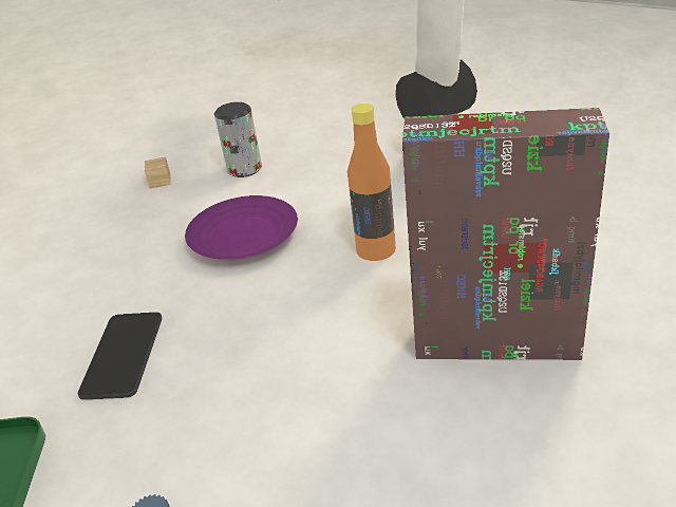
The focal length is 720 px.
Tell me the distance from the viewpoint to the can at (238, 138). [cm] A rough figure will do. 127
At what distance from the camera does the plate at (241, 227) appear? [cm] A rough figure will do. 118
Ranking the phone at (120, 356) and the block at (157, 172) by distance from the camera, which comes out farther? block
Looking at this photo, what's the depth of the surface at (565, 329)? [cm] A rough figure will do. 84
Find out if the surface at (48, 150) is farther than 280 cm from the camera no
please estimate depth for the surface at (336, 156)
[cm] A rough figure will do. 134
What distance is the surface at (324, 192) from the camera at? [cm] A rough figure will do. 124
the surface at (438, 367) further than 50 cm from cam yes
